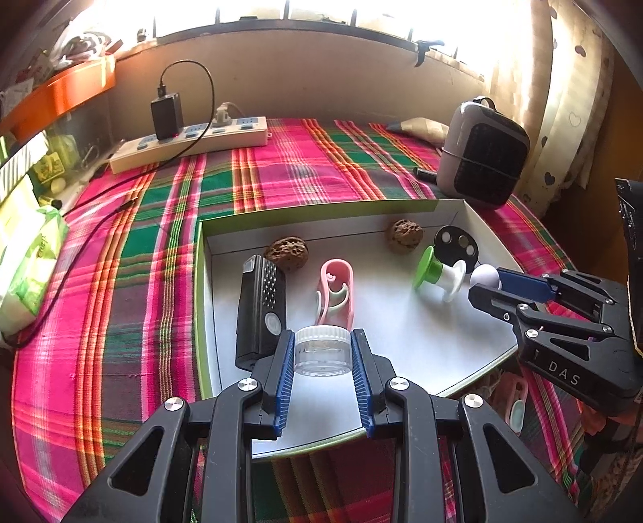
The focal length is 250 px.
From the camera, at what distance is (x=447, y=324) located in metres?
0.162

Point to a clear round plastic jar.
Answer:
(322,350)

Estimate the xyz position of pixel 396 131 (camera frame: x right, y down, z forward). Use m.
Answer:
(0.151, -0.285, 0.422)

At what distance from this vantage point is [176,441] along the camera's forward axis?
4.7 cm

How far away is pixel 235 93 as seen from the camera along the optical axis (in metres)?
0.384

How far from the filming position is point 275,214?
16.8 centimetres

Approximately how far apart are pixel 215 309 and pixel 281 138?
0.298 m

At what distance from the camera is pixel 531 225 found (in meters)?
0.294

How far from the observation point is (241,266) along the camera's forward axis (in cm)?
17.4

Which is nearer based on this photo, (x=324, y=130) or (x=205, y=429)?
(x=205, y=429)

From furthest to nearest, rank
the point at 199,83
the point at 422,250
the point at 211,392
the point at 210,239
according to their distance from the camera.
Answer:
the point at 199,83, the point at 422,250, the point at 210,239, the point at 211,392

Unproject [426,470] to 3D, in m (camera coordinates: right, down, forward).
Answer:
(0.025, 0.046, 0.041)

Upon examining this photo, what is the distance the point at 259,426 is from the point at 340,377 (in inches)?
3.07

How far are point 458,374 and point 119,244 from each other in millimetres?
298

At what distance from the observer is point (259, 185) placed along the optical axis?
0.243 m

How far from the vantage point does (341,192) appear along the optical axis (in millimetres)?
249

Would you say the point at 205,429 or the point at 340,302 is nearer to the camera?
the point at 205,429

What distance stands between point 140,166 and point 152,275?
0.766 ft

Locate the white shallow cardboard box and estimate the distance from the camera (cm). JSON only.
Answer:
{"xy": [402, 322], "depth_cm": 16.0}
